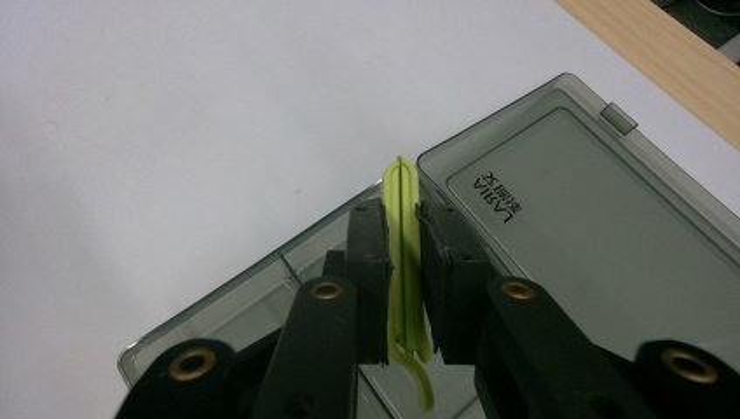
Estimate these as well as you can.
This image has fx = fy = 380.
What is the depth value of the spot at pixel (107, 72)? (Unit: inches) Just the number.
8.7
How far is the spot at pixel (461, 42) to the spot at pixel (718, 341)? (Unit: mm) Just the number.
212
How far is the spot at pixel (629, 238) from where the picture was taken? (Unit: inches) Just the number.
7.7
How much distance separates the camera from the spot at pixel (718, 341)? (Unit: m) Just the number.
0.180
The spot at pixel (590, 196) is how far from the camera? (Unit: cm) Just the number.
20.5
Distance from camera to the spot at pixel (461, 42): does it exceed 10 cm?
Yes.
